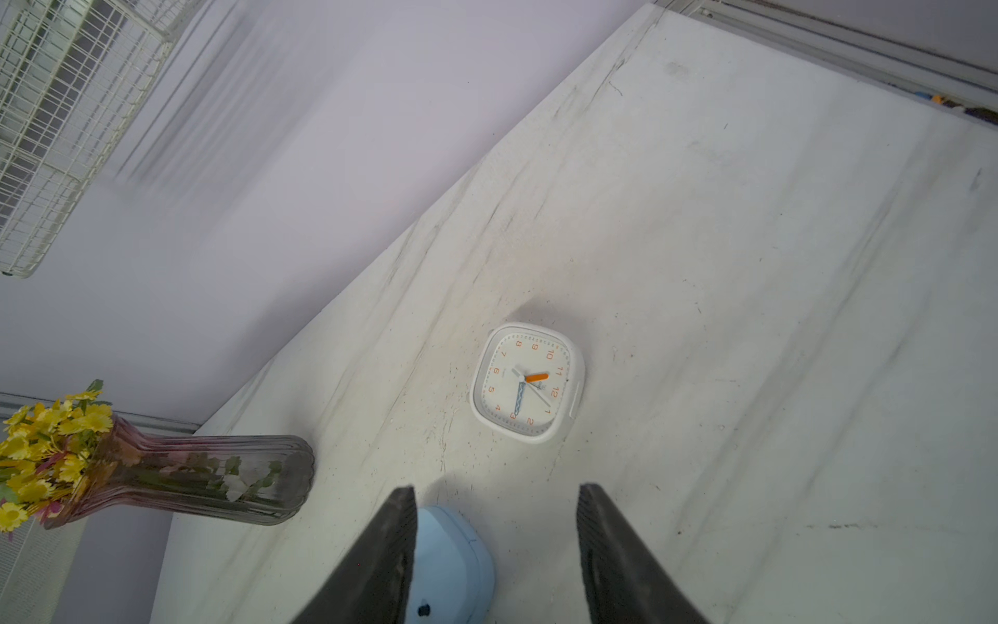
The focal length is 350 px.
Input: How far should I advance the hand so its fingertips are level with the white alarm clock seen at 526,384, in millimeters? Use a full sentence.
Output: Depth-wise, along the approach, the white alarm clock seen at 526,384 lies in front of the fingers by 181 millimeters.
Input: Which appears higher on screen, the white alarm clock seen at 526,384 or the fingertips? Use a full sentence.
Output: In the 2D image, the white alarm clock seen at 526,384 appears higher than the fingertips.
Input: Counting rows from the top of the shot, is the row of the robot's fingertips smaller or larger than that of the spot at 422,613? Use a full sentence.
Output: The row number is smaller for the robot's fingertips.
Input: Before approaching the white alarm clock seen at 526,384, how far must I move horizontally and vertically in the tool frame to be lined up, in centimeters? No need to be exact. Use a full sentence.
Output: The sideways and vertical offset from the gripper's axis to the white alarm clock seen at 526,384 is 3 centimeters to the right and 11 centimeters down.
